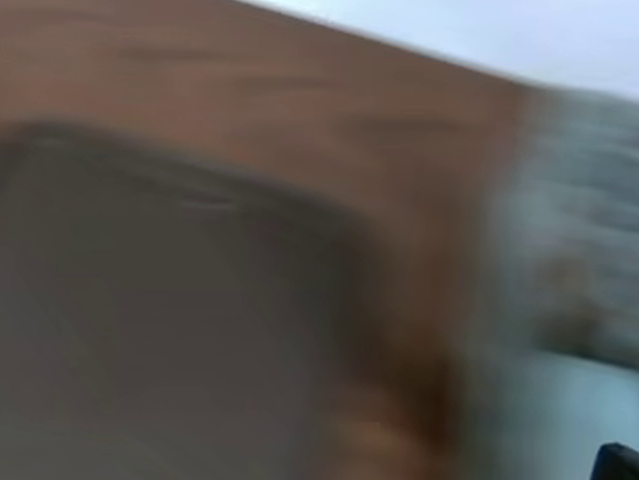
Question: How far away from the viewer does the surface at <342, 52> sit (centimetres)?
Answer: 58.3 centimetres.

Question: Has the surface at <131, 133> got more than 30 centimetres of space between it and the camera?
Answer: Yep.

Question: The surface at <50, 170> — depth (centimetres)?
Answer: 47.2 centimetres.

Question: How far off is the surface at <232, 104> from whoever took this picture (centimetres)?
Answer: 53.5 centimetres.

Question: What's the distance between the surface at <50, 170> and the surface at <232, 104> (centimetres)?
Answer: 15.2 centimetres.

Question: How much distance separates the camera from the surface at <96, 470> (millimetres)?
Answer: 379 millimetres.

